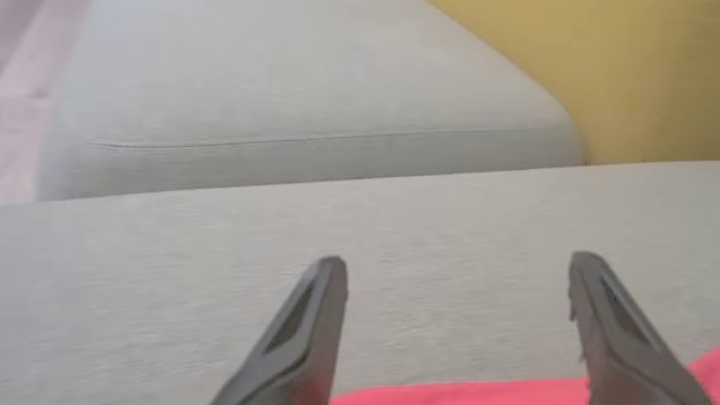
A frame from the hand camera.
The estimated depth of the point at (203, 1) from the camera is 79.3cm.
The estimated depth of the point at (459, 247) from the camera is 32.2cm.
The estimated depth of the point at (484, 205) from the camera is 37.2cm.
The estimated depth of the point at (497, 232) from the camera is 33.7cm.
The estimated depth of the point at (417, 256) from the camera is 31.3cm.
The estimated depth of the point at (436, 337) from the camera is 25.7cm.
